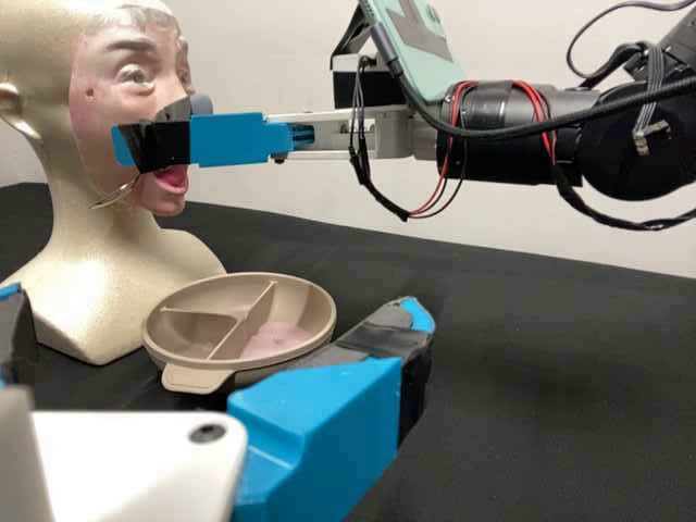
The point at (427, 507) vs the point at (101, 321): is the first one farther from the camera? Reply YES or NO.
NO
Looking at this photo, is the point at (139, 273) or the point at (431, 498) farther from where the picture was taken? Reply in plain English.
Of the two, the point at (139, 273) and the point at (431, 498), the farther is the point at (139, 273).
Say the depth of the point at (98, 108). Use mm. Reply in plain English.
The scene depth at the point at (98, 108) is 431 millimeters.
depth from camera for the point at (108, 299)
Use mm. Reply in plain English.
The scene depth at the point at (108, 299) is 537 millimeters.
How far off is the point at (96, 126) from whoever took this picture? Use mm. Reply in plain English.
In camera coordinates, the point at (96, 126) has a depth of 441 millimeters.
